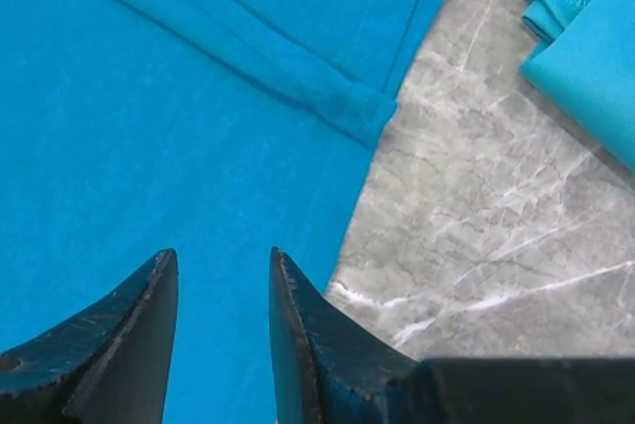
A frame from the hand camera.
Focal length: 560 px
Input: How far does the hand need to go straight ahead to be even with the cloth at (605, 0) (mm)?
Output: 139 mm.
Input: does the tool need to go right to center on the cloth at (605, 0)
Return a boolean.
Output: True
